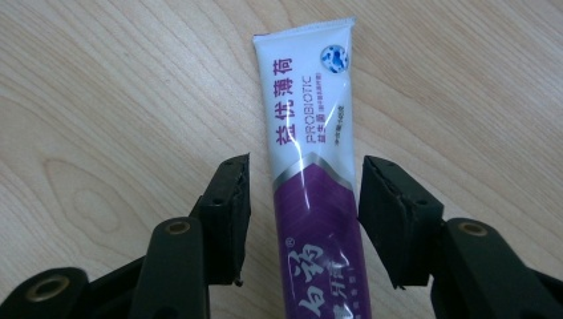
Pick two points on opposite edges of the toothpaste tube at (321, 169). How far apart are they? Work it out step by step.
Real size ≈ 2.8 cm
Endpoints: (271, 173), (353, 168)
Size in the image = √((353 - 271)² + (173 - 168)²) = 82 px
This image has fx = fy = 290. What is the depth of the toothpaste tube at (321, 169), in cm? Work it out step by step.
Distance from the camera = focal length × real size / size in the image = 290 × 2.8 / 82 = 9.9 cm
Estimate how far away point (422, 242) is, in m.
0.069
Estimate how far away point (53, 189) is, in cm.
12.6
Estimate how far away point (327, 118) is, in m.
0.114
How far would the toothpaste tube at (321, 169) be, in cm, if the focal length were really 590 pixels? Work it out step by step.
Distance from the camera = focal length × real size / size in the image = 590 × 2.8 / 82 = 20.1 cm
